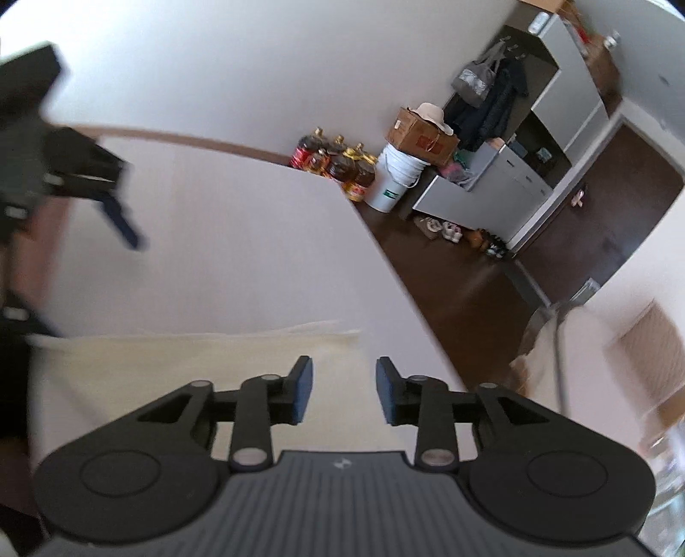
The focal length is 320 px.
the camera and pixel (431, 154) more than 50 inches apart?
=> yes
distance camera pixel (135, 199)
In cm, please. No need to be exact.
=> 27 centimetres
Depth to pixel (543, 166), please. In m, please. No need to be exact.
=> 2.50 metres
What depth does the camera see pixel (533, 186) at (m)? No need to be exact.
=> 2.36 metres
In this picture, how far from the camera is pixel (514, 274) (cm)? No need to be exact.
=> 281 centimetres
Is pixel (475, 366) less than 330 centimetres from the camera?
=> yes
